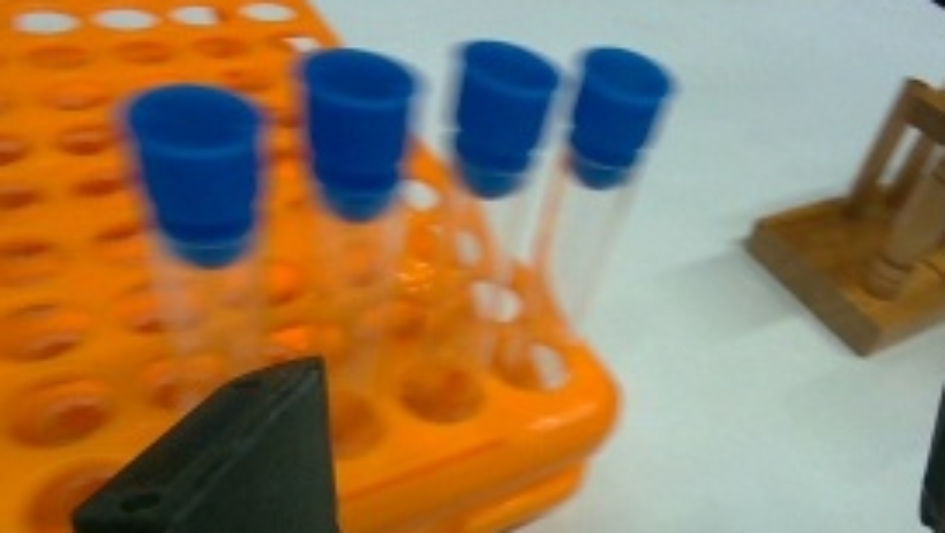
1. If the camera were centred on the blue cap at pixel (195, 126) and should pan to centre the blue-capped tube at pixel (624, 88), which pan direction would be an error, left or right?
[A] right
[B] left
B
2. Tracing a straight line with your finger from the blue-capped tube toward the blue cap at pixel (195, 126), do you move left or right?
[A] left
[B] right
A
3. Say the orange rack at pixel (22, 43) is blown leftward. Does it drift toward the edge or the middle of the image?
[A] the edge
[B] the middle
A
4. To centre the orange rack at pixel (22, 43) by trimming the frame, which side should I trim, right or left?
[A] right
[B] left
A
